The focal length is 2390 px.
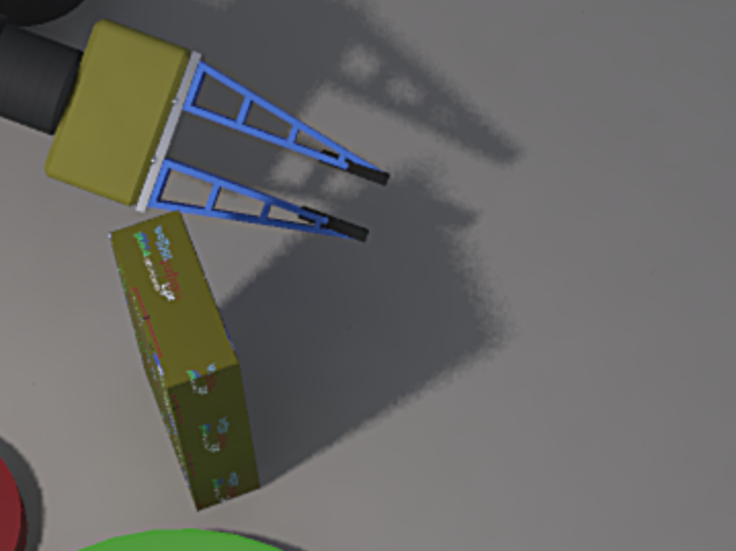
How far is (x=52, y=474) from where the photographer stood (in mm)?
1345

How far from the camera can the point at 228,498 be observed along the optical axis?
4.376 ft

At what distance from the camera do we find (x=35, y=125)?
1304 millimetres

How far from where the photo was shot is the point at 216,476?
1297mm

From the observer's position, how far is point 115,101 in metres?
1.30
